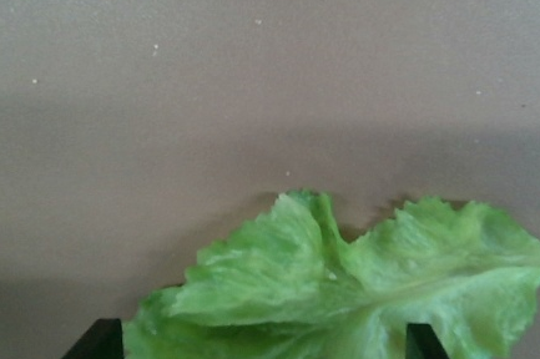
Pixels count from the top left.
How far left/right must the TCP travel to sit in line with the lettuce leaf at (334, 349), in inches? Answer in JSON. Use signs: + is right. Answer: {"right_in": 1.0}
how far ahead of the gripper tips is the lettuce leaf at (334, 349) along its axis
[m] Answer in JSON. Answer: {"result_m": 0.019}
